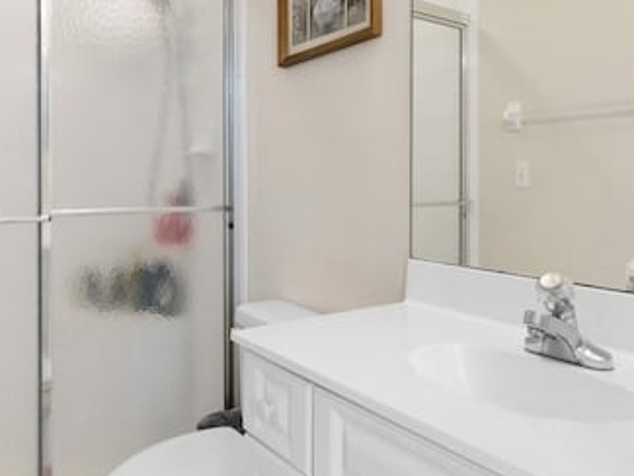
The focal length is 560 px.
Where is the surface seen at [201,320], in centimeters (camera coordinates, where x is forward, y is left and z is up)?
(210, 43, -30)

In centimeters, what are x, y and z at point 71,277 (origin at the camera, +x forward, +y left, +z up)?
(178, 79, -12)

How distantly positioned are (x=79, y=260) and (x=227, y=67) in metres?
0.88

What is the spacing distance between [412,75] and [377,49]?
0.50ft

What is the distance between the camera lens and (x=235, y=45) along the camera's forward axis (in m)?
2.05

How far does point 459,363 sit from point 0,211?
136cm

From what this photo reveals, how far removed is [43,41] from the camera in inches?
64.3

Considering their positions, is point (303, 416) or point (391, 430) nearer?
point (391, 430)

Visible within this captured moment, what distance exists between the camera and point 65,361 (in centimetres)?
179

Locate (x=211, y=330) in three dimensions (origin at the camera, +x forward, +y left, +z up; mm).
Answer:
(2125, 402, -339)

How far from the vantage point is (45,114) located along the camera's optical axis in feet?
5.45

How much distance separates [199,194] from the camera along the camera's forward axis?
6.68ft

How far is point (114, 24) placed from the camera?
179 centimetres

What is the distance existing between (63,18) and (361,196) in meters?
1.10

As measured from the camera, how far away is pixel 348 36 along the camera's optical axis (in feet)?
4.99

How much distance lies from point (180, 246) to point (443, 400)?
4.64ft

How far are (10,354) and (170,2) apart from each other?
1.27 m

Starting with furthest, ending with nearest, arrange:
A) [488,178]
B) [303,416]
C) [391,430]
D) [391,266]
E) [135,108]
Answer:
[135,108]
[391,266]
[488,178]
[303,416]
[391,430]

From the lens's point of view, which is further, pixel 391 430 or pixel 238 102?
pixel 238 102

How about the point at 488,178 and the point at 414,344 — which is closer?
the point at 414,344

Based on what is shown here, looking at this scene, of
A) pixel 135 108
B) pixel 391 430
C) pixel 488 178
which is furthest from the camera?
pixel 135 108

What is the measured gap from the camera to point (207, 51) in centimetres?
201

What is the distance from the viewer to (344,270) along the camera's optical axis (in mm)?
1647
